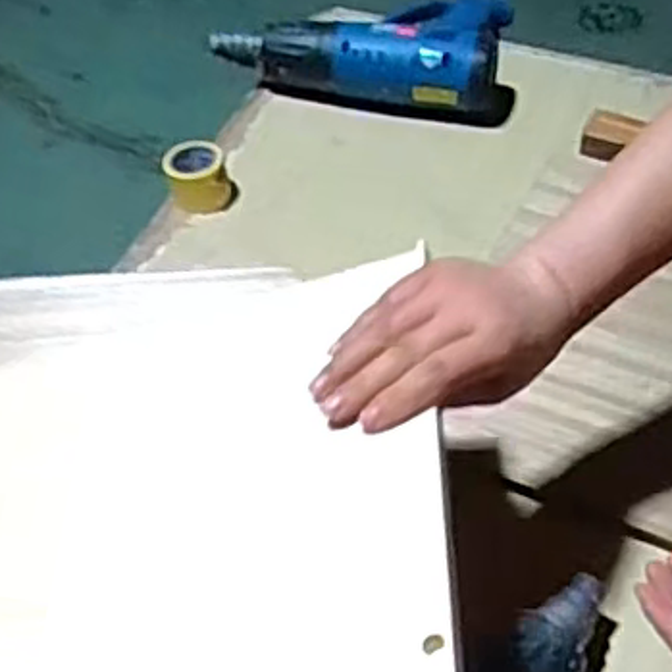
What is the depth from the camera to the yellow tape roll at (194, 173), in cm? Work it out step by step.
Opposite edges: (186, 140), (210, 214)
True size across the view ≈ 6.7 cm
Apparent size = sqrt((210 - 186)^2 + (214 - 140)^2) = 78 px
Focal length ≈ 1070 px
Depth = focal length * true size / apparent size = 1070 * 6.7 / 78 = 91.9 cm
